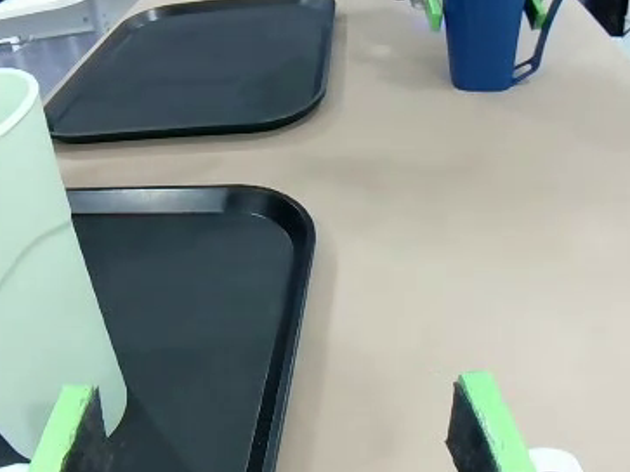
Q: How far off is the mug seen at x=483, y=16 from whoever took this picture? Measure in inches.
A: Depth: 18.5in.
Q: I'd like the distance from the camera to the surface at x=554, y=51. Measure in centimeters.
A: The depth is 58.5cm.
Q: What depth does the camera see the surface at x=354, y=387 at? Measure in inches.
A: About 11.4in.
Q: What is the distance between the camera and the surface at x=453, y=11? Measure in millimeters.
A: Estimated at 478mm.
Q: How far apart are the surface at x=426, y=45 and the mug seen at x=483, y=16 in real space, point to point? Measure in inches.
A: approx 5.5in
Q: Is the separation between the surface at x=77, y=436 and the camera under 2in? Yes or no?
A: No.
